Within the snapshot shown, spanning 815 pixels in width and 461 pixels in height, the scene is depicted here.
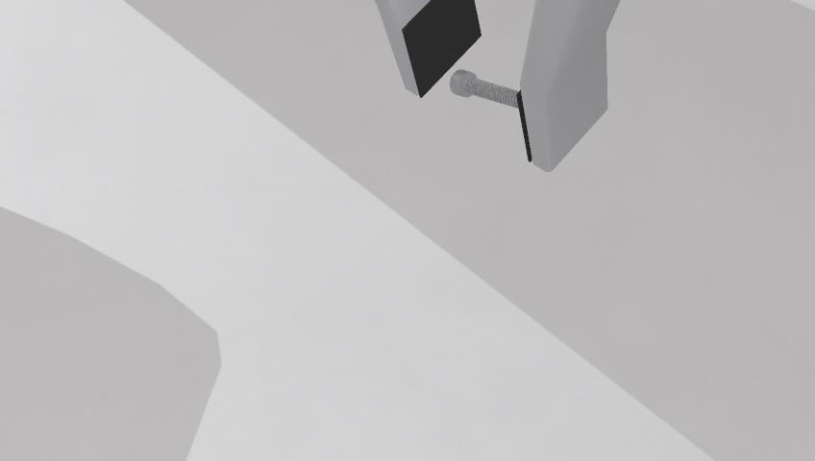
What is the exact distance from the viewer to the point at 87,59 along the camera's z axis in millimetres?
491

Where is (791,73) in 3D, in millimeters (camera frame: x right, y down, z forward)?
(119, -49, 475)

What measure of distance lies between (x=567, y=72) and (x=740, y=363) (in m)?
0.133

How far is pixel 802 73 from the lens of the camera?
0.475m

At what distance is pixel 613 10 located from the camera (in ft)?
1.027

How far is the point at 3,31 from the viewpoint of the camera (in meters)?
0.500

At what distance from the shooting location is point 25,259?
0.447m

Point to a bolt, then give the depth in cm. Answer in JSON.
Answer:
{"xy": [481, 88], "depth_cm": 36.0}

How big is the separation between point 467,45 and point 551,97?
5.0 centimetres

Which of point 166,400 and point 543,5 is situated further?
point 166,400

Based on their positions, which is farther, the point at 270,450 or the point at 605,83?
the point at 270,450

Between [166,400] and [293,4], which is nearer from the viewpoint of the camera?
[166,400]

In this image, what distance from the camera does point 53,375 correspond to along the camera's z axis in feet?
1.391

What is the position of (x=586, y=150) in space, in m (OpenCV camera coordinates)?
(0.054, -0.024, 0.461)

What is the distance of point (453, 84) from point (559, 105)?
0.148 ft

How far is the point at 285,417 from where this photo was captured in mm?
413

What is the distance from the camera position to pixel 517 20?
493 mm

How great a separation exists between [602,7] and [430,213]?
15.8cm
